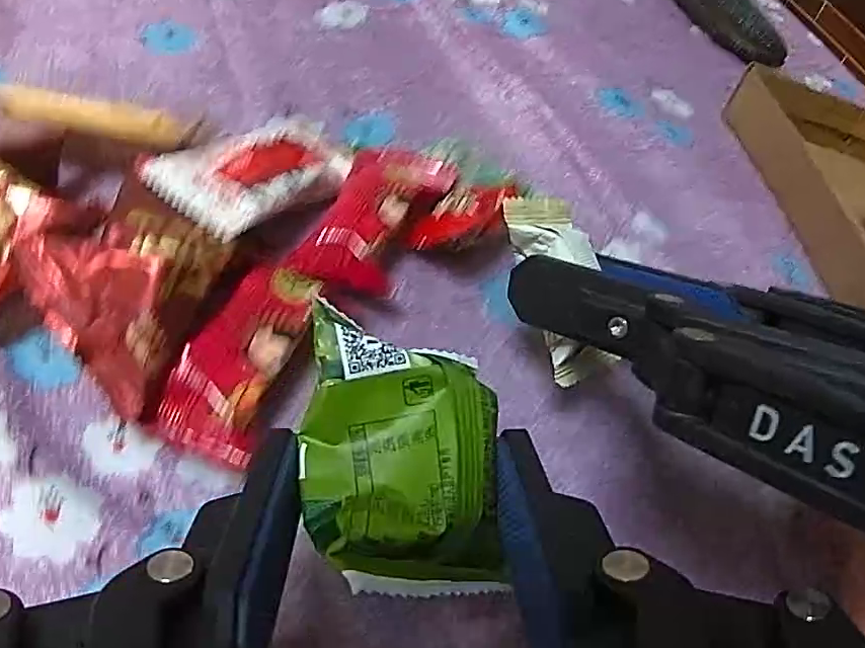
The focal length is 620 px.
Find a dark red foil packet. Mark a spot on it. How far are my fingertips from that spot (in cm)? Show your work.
Where the fingertips would meet: at (397, 446), depth ≈ 13.1 cm
Dark red foil packet: at (230, 362), depth ≈ 14.7 cm
Forward = object depth - fingertip depth = 14.7 - 13.1 = 1.6 cm
Right of the fingertips ≈ -4.1 cm
Down from the fingertips ≈ -1.6 cm
Distance = √(forward² + right² + down²) = √(1.6² + (-4.1)² + (-1.6)²) = 4.7 cm
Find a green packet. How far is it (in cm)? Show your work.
Position in the image: (399, 486)
Opposite edges: (300, 440), (493, 440)
Apparent size = 493 - 300 = 193 px
Physical size ≈ 3.6 cm
Depth = focal length · physical size / apparent size = 620 · 3.6 / 193 = 11.6 cm
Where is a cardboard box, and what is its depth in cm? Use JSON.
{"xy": [833, 161], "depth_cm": 34.6}
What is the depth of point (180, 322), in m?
0.144
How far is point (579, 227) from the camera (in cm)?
23.3
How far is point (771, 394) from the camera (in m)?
0.085
